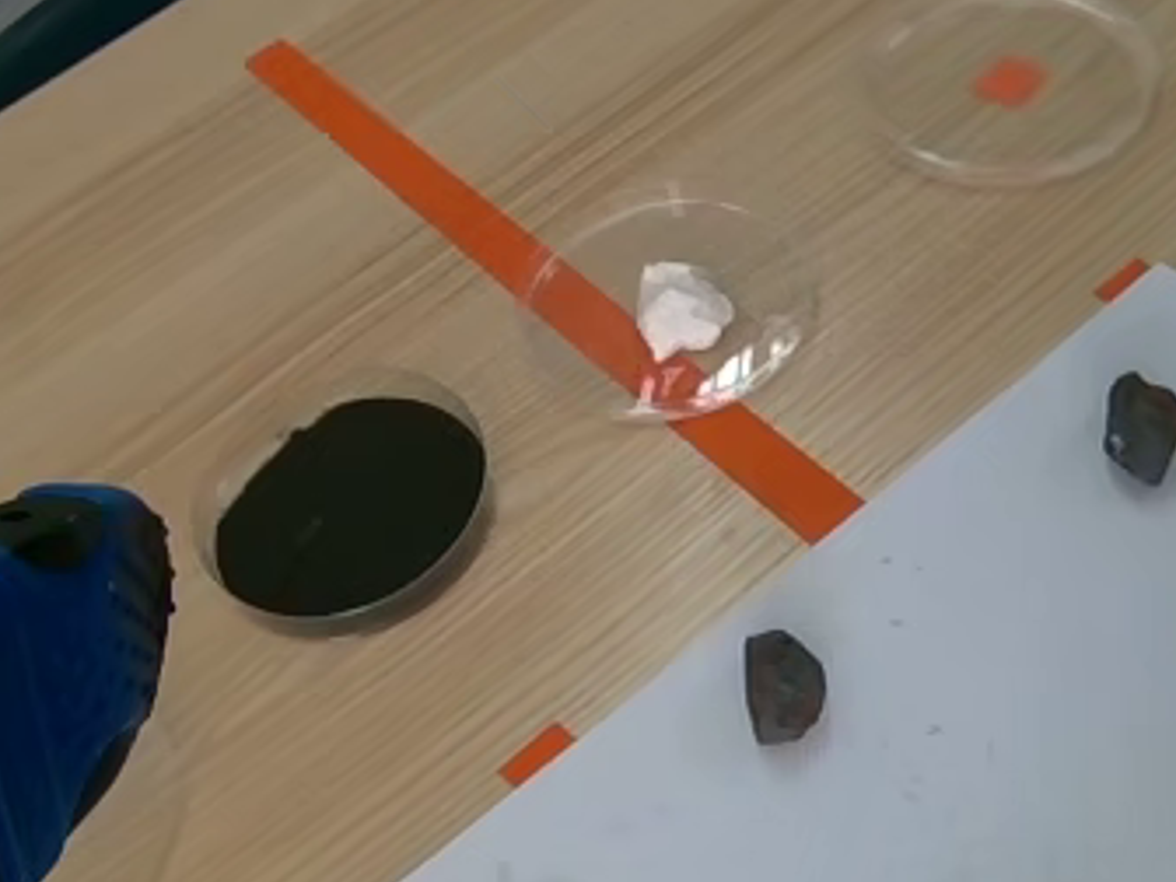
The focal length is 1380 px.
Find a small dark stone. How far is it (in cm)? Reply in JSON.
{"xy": [785, 684], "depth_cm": 33.2}
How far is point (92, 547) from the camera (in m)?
0.10
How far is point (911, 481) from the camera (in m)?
0.38
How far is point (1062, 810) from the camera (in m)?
0.32
